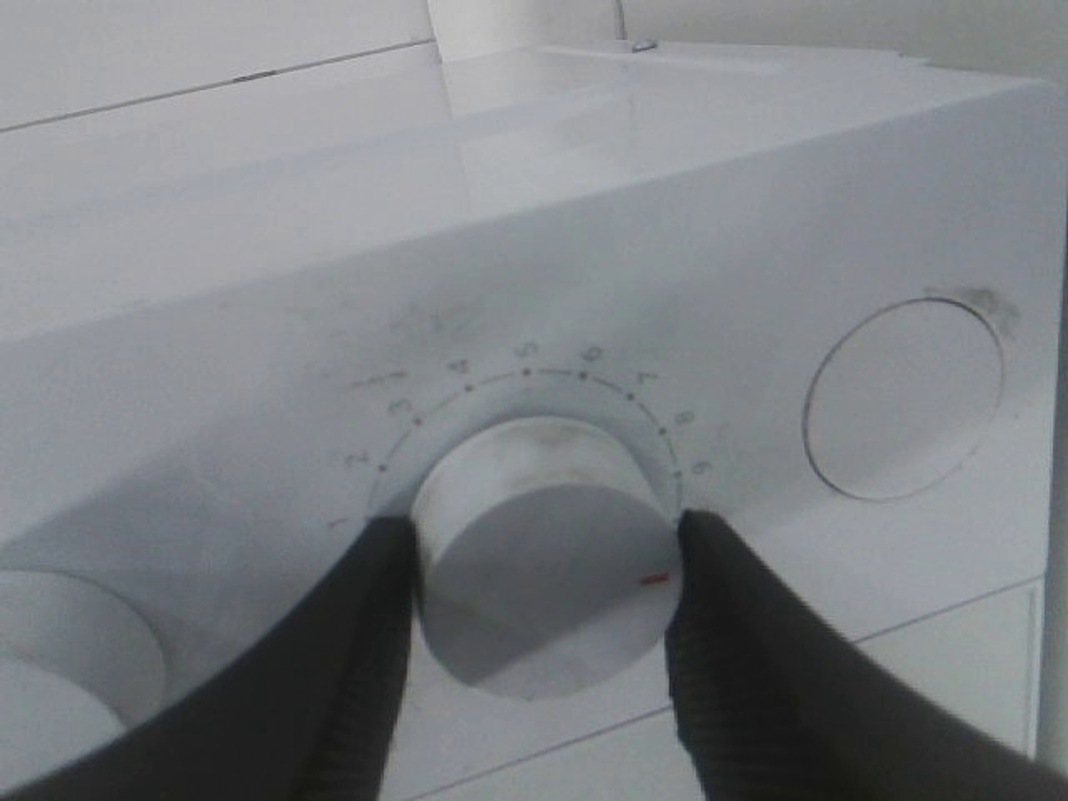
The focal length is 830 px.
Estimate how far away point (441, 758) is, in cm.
13.8
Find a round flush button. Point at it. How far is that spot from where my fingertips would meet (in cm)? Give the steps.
Where the fingertips would meet: at (536, 584), depth ~ 12.0 cm
Round flush button: at (903, 401), depth ~ 13.3 cm
Ahead = object depth - fingertip depth = 13.3 - 12.0 = 1.3 cm
Right of the fingertips ~ 5.8 cm
Down from the fingertips ~ -2.6 cm
Straight-line distance = sqrt(ahead**2 + right**2 + down**2) = sqrt(1.3**2 + 5.8**2 + (-2.6)**2) = 6.5 cm
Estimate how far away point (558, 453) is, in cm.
10.9
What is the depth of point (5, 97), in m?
0.523
